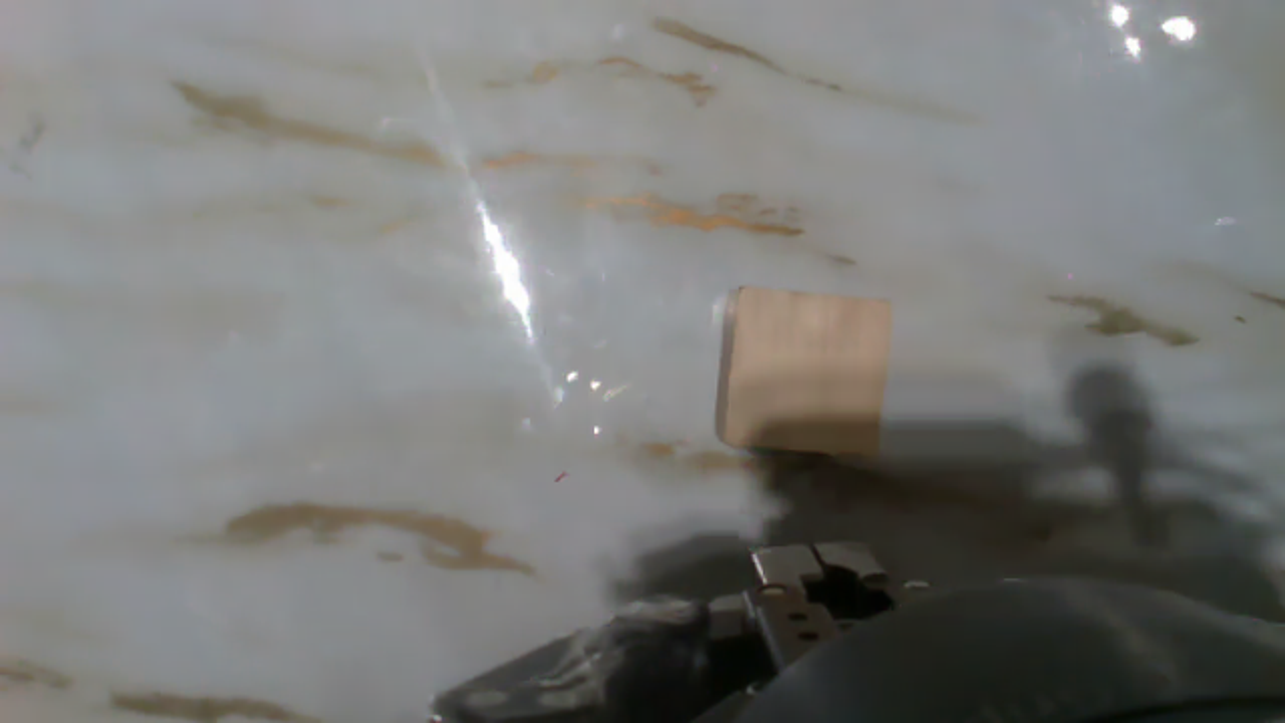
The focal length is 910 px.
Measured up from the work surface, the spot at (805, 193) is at 0.0 inches.
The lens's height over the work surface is 12.5 inches.
